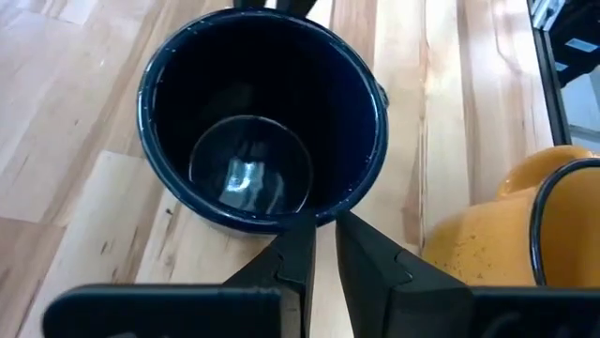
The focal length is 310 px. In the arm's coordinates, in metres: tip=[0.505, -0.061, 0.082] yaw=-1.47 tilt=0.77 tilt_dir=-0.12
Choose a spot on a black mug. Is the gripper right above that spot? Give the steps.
Black mug: at (263, 99)
Spot straight below the gripper: (288, 256)
Error right in the picture ≈ -0.025 m
Error up in the picture ≈ 0.073 m
Picture right, in the arm's axes = (cos(yaw), sin(yaw)) = (cos(-1.47), sin(-1.47)) = (0.101, -0.995)
Picture up, in the arm's axes = (-sin(yaw), cos(yaw)) = (0.995, 0.101)
Move = error right × picture right + error up × picture up = -0.025 × (0.101, -0.995) + 0.073 × (0.995, 0.101) = (0.070, 0.032) m
Target = tip + move = (0.505, -0.061) + (0.070, 0.032) = (0.575, -0.029) m
Length of the move = √(0.070² + 0.032²) = 0.077 m
Lined up (within 0.02 m)? 0.077 ≥ 0.02, so no
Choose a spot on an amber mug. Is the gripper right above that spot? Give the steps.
Amber mug: at (521, 239)
Spot straight below the gripper: (288, 256)
Error right in the picture ≈ 0.089 m
Error up in the picture ≈ -0.001 m
Picture right, in the arm's axes = (cos(yaw), sin(yaw)) = (cos(-1.47), sin(-1.47)) = (0.101, -0.995)
Picture up, in the arm's axes = (-sin(yaw), cos(yaw)) = (0.995, 0.101)
Move = error right × picture right + error up × picture up = 0.089 × (0.101, -0.995) + (-0.001) × (0.995, 0.101) = (0.008, -0.089) m
Target = tip + move = (0.505, -0.061) + (0.008, -0.089) = (0.513, -0.150) m
Length of the move = √(0.008² + (-0.089)²) = 0.089 m
Lined up (within 0.02 m)? 0.089 ≥ 0.02, so no
